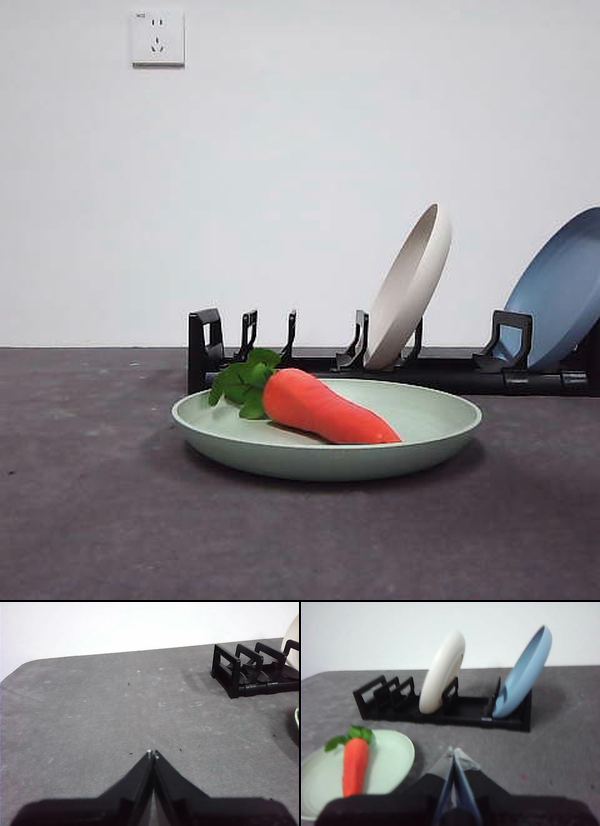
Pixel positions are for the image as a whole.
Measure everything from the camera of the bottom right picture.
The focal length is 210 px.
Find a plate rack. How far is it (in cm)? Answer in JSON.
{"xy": [460, 711], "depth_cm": 50.5}
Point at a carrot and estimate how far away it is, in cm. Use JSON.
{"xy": [355, 766], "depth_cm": 33.5}
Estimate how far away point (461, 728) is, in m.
0.452
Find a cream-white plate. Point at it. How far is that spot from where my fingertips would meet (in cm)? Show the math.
Where the fingertips would meet: pixel (454, 754), depth ~ 13.4 cm
Cream-white plate: pixel (441, 672), depth ~ 38.6 cm
Ahead = object depth - fingertip depth = 38.6 - 13.4 = 25.2 cm
Right of the fingertips ~ -2.4 cm
Down from the fingertips ~ -10.1 cm
Total distance = sqrt(ahead**2 + right**2 + down**2) = sqrt(25.2**2 + (-2.4)**2 + (-10.1)**2) = 27.3 cm
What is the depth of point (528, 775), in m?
0.319
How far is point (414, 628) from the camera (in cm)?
78.6
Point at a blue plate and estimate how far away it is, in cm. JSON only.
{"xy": [523, 672], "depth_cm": 33.3}
